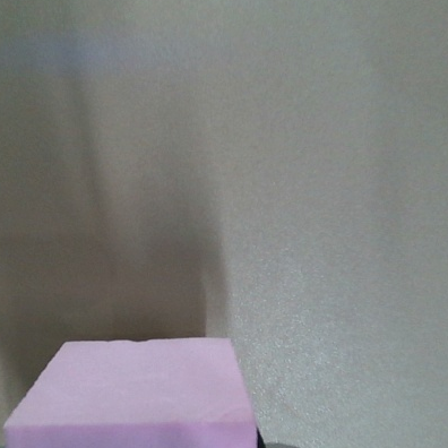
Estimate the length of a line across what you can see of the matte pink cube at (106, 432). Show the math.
True span: about 6.0 cm
Edges: (5, 432), (255, 432)
Apparent span = 255 - 5 = 250 px
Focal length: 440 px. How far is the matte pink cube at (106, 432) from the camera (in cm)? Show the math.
Distance from the camera = focal length * true span / apparent span = 440 * 6.0 / 250 = 10.6 cm
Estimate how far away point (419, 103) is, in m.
0.170
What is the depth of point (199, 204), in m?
0.174
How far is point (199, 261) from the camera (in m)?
0.178
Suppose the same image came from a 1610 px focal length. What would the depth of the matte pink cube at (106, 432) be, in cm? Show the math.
Distance from the camera = focal length * true span / apparent span = 1610 * 6.0 / 250 = 38.6 cm
